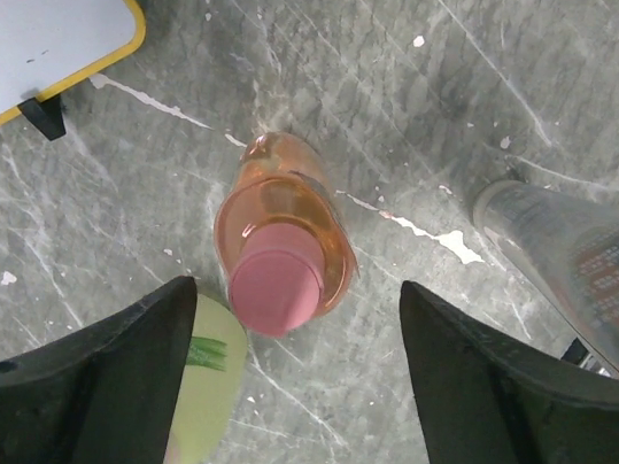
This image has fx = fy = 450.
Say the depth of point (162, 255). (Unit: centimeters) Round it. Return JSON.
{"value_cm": 35}
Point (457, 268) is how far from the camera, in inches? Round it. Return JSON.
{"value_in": 14}
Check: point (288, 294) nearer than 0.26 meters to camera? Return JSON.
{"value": true}
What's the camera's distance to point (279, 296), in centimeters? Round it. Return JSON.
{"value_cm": 14}
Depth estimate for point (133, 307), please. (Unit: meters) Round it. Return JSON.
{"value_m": 0.11}
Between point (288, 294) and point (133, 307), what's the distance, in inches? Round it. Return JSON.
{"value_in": 2}
